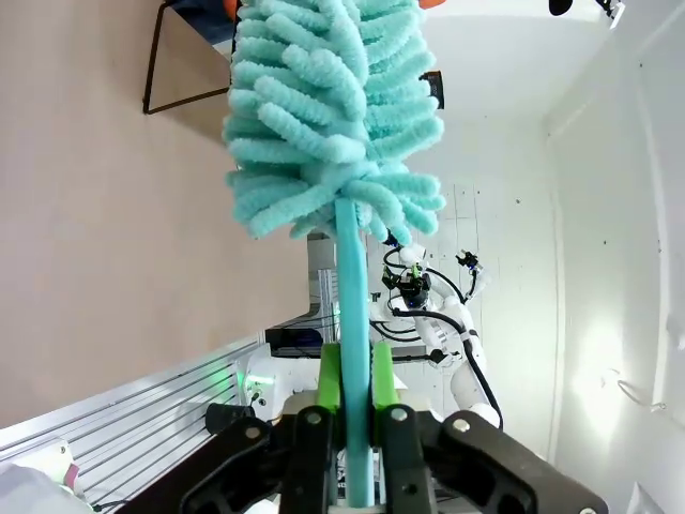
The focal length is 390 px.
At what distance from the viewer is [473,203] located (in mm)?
3796

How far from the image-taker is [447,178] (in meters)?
3.845

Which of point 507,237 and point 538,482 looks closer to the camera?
point 538,482

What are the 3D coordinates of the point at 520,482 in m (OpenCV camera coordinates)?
(0.039, 0.047, 0.073)

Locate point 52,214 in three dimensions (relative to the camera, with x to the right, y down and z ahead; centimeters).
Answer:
(-32.1, -6.5, 32.9)

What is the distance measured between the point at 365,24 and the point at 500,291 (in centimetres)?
396.4

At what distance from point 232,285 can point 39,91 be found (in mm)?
516

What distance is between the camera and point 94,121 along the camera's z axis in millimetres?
380

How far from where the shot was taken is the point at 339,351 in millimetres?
135

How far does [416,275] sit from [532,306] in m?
3.029

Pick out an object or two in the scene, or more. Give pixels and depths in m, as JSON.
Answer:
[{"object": "teal fluffy duster", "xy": [333, 119], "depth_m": 0.122}]

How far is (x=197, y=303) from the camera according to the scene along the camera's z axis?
2.026 ft

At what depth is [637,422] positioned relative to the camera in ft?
6.360

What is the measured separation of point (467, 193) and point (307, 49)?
3957 mm

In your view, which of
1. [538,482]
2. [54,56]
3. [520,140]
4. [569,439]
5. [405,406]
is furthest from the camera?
[520,140]

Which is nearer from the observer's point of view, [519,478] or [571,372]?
[519,478]

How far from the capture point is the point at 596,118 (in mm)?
2357

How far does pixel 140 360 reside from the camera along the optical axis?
18.44 inches
